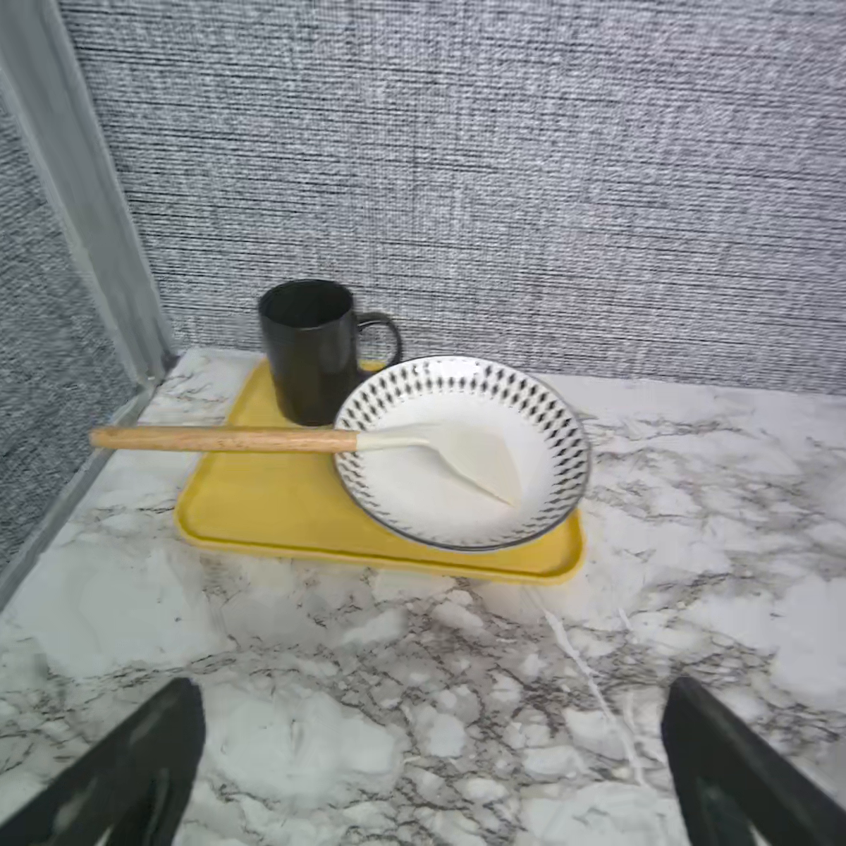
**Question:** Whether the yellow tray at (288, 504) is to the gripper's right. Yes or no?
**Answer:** No

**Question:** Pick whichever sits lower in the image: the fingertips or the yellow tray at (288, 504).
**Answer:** The fingertips

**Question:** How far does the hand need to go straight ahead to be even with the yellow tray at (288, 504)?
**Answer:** Approx. 0.235 meters

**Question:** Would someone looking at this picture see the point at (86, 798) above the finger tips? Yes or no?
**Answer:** No

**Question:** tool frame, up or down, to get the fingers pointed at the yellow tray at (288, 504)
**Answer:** Down

